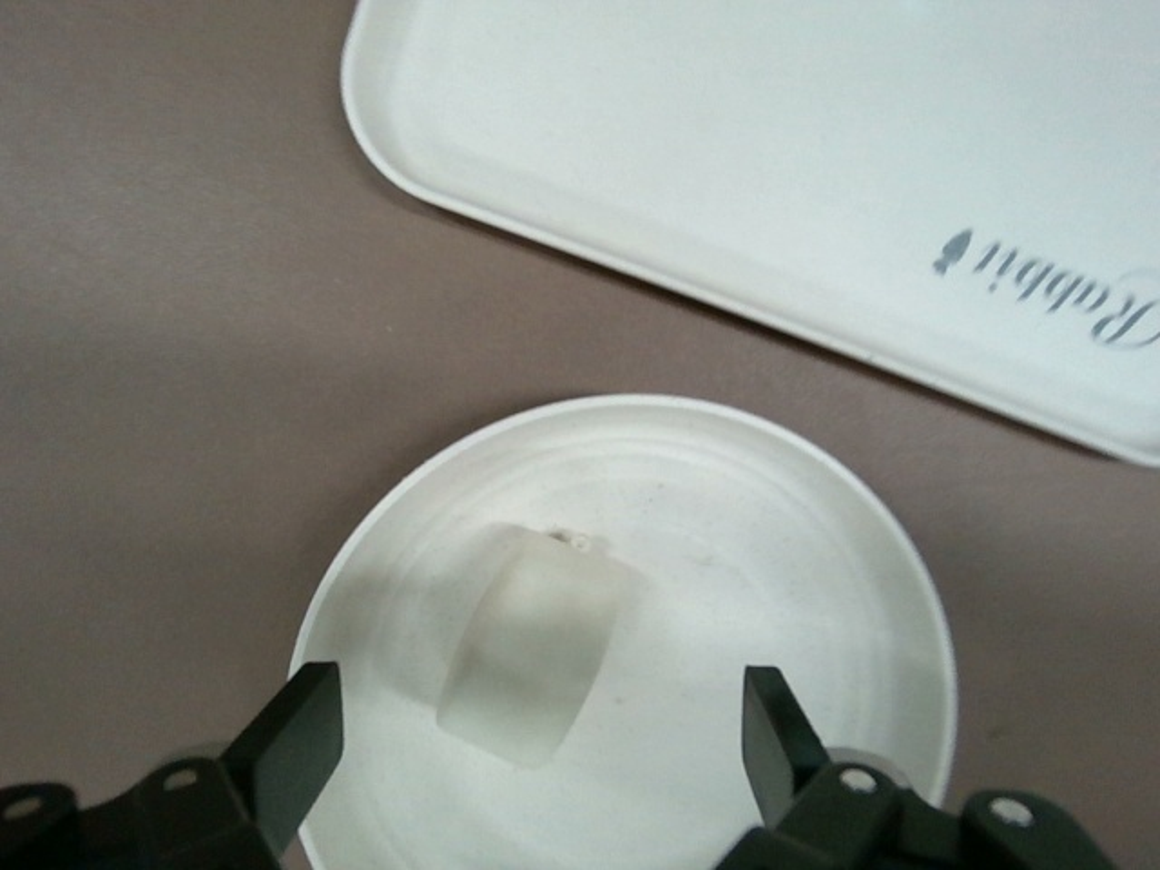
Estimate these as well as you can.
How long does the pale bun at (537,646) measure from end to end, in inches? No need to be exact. I make the pale bun at (537,646) about 3 inches.
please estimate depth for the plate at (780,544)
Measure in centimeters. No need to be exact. About 22 centimeters.
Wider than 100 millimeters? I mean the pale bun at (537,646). No
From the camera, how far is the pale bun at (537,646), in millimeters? The camera is 210 millimeters from the pale bun at (537,646).
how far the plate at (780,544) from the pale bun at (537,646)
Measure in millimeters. Just about 81 millimeters.
